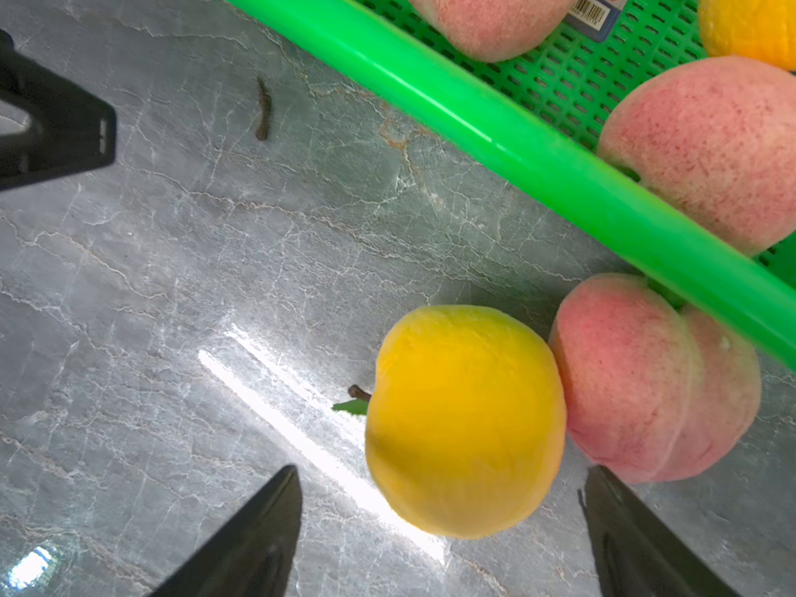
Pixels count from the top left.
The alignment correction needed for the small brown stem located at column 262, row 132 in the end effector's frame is 92 mm to the left and 75 mm up.
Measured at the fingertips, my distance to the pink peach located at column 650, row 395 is 71 mm.
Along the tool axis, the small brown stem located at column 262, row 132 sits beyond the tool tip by 132 mm.
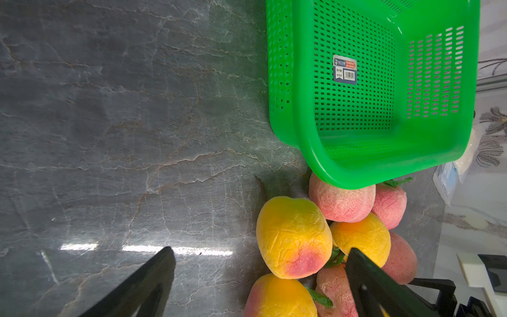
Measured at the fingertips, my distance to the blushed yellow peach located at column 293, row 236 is 75 mm.
